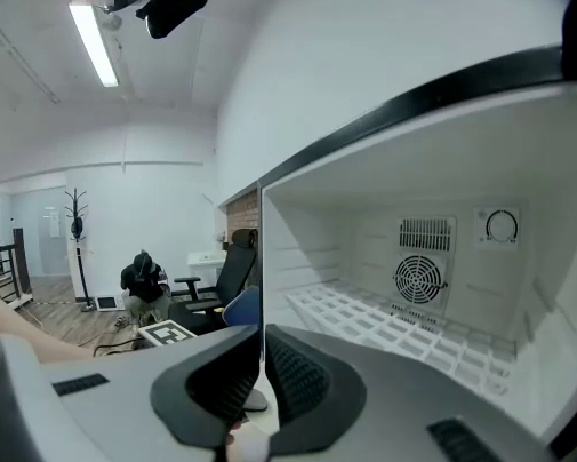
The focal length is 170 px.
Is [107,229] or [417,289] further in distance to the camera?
[107,229]

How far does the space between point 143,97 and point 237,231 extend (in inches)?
107.01

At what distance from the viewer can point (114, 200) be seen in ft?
5.732

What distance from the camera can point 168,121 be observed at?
6.789 ft

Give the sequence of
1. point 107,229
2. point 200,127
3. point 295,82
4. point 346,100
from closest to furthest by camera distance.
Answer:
1. point 346,100
2. point 295,82
3. point 107,229
4. point 200,127

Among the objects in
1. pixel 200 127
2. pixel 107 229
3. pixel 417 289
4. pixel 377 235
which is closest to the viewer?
pixel 417 289

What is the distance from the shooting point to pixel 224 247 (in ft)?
7.617

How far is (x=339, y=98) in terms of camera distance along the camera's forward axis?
477mm

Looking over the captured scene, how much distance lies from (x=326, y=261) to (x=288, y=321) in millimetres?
152

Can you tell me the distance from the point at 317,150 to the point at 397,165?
78 mm

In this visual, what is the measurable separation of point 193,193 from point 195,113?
4.400 ft

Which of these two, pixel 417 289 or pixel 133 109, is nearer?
pixel 417 289

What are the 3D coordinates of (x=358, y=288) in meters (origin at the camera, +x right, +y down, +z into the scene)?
(0.148, 0.119, 0.347)

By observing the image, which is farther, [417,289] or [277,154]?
[277,154]

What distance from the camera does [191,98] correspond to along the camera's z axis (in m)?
2.058

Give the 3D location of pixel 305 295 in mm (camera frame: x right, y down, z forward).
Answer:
(34, 120, 313)

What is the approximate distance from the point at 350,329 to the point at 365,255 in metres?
0.191

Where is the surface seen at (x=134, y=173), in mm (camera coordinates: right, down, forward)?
(-2192, -894, 1883)

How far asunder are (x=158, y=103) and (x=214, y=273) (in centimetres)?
294.2

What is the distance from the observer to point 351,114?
45.3 cm

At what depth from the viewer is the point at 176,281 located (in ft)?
4.237

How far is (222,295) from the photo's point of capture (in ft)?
4.415

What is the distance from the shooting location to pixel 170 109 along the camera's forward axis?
81.15 inches
